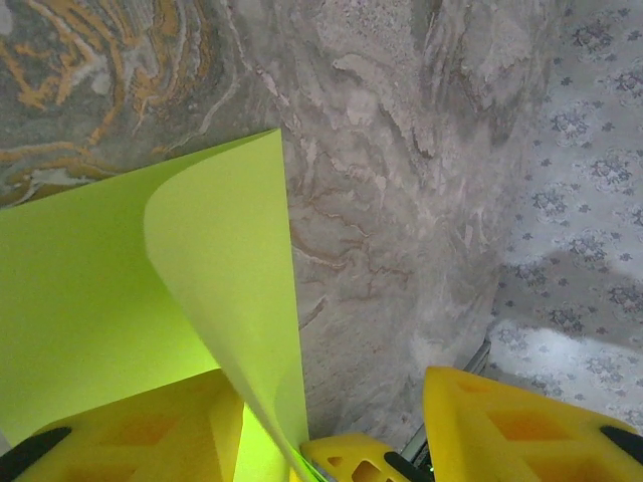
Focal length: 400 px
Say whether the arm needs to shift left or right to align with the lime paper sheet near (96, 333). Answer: Left.
